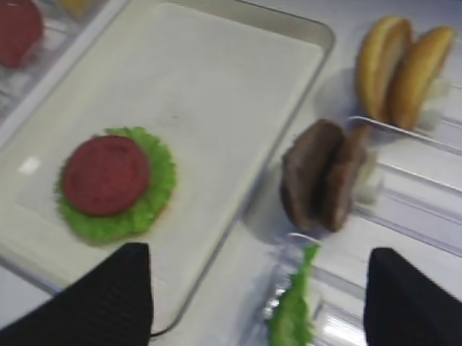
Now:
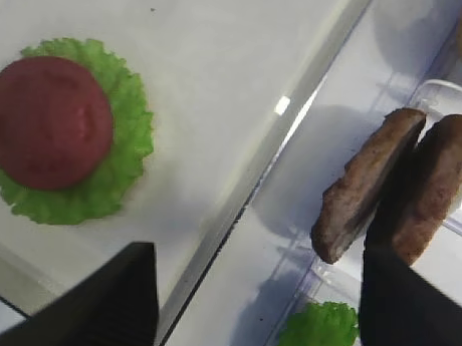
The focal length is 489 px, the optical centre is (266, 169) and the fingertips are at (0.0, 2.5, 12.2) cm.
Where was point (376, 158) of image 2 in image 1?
[309, 134]
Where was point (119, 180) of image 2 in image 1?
[152, 206]
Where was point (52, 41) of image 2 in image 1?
[111, 129]
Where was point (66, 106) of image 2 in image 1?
[119, 162]
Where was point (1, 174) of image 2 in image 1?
[71, 212]
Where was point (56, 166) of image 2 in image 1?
[111, 198]
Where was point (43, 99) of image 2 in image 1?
[104, 160]
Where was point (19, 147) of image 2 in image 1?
[87, 190]
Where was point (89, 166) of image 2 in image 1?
[133, 196]
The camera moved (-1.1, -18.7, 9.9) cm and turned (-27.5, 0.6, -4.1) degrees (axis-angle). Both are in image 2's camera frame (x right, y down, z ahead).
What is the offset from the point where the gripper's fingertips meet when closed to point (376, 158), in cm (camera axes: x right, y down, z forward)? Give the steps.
Match in image 1: (309, 134)
Lens distortion: small
Without the rotation = (309, 134) rotated by (27.5, -0.6, 4.1) degrees = (323, -127)
Shift in y = -127 − 158 = -285 px
Pixels from centre = -127 − 169 = -296 px
Depth = (focal length × move down − pixels from centre × move ahead) ÷ shift = (489 × (-18.7) − (-296) × 9.9) ÷ (-285) = (-9144.3 − (-2930.4)) ÷ (-285) = -6213.9 ÷ (-285) = 21.8 cm
Right of the camera = (x − centre x) × depth ÷ focal length = (376 − 266) × 21.8 ÷ 489 = 4.9 cm
Down from the camera = (y − centre y) × depth ÷ focal length = (158 − 169) × 21.8 ÷ 489 = -0.5 cm
From the fingertips = (right, down, depth) − fingertips = (4.9, -0.5, 21.8) − (0.0, 2.5, 12.2) = (4.9, -3.0, 9.6) cm
Would closing now pinch that exact spot? no
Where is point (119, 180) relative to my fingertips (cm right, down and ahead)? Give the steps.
Match in image 1: (152, 206)
Lens distortion: small
Without the rotation = (152, 206) rotated by (27.5, -0.6, 4.1) degrees = (143, -50)
Shift in y = -50 − 180 = -230 px
Pixels from centre = -50 − 169 = -219 px
Depth = (focal length × move down − pixels from centre × move ahead) ÷ shift = (489 × (-18.7) − (-219) × 9.9) ÷ (-230) = (-9144.3 − (-2168.1)) ÷ (-230) = -6976.2 ÷ (-230) = 30.3 cm
Right of the camera = (x − centre x) × depth ÷ focal length = (119 − 266) × 30.3 ÷ 489 = -9.1 cm
Down from the camera = (y − centre y) × depth ÷ focal length = (180 − 169) × 30.3 ÷ 489 = 0.7 cm
From the fingertips = (right, down, depth) − fingertips = (-9.1, 0.7, 30.3) − (0.0, 2.5, 12.2) = (-9.1, -1.8, 18.1) cm
Would closing now pinch that exact spot? no
